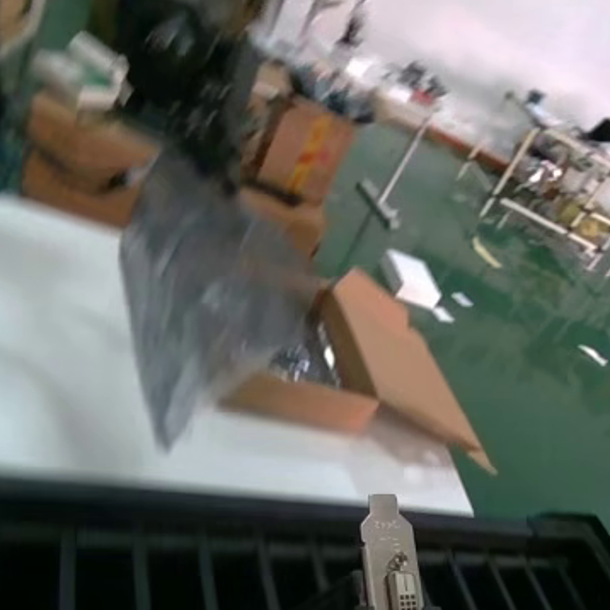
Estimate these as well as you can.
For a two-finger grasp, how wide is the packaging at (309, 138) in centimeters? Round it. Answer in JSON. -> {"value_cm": 25}
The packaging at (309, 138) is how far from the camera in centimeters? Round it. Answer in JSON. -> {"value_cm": 200}
